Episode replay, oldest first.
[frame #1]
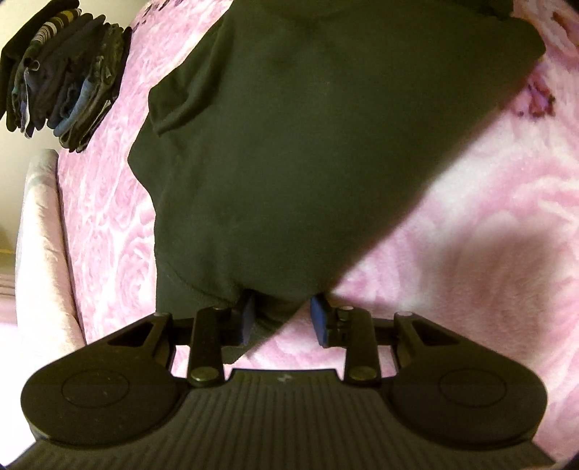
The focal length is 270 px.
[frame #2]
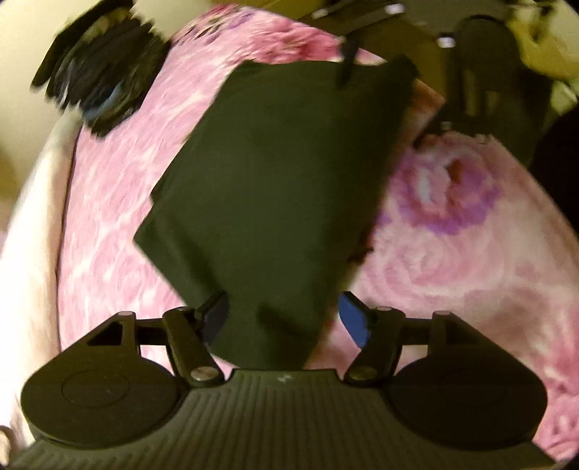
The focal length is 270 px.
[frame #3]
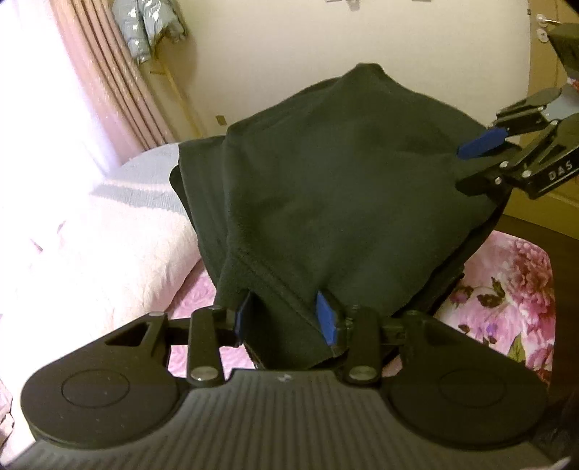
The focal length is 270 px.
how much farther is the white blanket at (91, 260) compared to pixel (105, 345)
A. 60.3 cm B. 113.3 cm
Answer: A.
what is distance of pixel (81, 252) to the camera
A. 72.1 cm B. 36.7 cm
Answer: A.
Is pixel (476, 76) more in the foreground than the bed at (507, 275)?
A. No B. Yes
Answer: A.
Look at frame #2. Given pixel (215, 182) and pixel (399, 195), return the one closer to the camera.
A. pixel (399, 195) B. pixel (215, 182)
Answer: A.
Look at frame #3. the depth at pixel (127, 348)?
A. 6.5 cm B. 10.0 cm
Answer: A.
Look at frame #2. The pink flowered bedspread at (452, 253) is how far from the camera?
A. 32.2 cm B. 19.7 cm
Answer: B.
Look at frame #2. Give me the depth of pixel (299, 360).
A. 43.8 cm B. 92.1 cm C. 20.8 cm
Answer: C.
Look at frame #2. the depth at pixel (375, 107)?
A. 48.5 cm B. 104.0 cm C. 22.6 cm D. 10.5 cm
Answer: C.
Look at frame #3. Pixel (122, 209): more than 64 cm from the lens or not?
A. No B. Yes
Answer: B.
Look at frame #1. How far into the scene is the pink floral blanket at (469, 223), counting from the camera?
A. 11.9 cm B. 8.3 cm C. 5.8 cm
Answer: A.
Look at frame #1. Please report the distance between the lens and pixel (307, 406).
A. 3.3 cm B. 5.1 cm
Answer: B.
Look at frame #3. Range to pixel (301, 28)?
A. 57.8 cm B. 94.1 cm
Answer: B.
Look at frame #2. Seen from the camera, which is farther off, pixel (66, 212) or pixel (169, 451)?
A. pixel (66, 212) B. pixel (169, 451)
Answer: A.
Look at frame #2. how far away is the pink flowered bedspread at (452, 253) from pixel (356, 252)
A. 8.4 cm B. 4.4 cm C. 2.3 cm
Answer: A.
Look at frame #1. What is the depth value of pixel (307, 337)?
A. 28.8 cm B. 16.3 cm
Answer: B.
